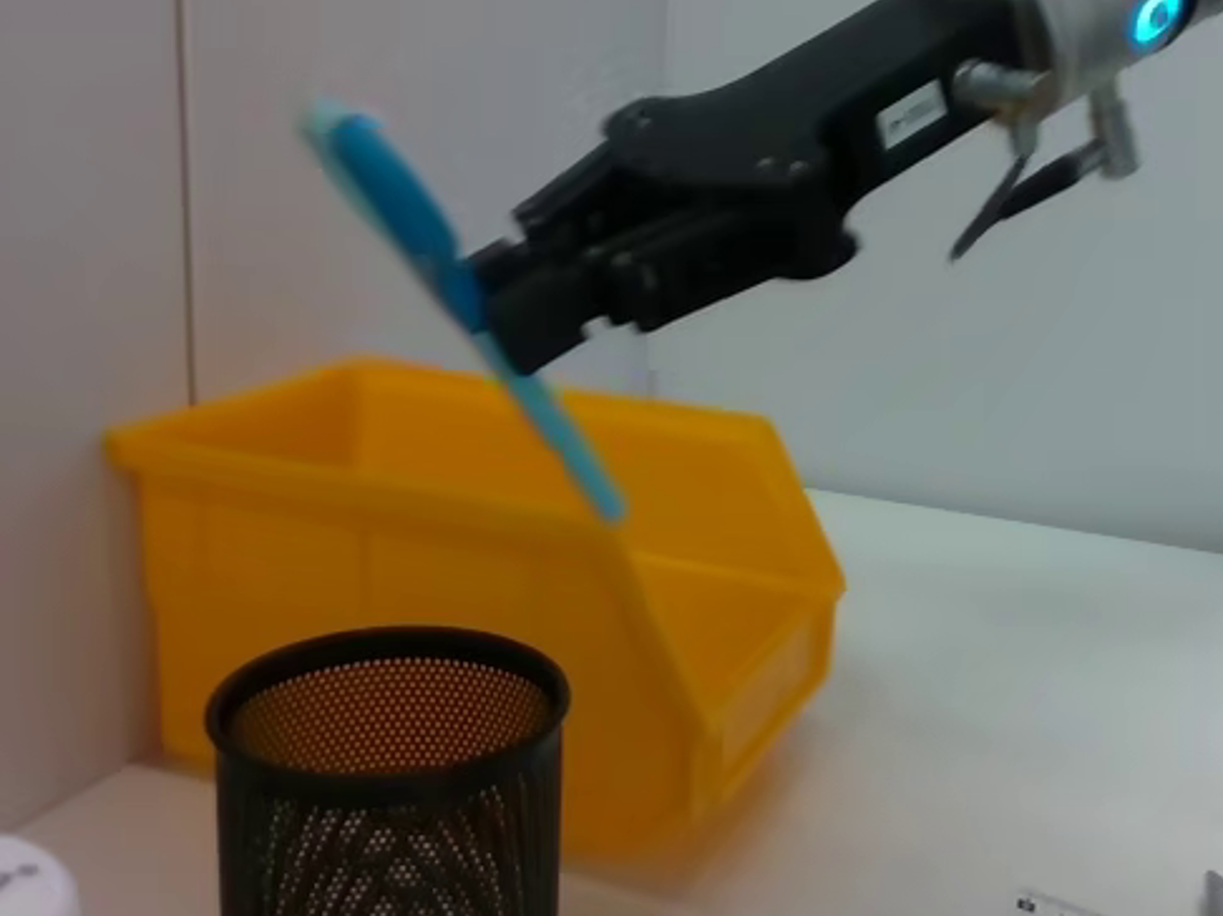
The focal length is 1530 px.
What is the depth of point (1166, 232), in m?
0.827
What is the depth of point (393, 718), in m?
0.405
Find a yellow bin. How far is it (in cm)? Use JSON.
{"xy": [356, 497], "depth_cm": 47.7}
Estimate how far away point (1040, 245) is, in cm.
84.8
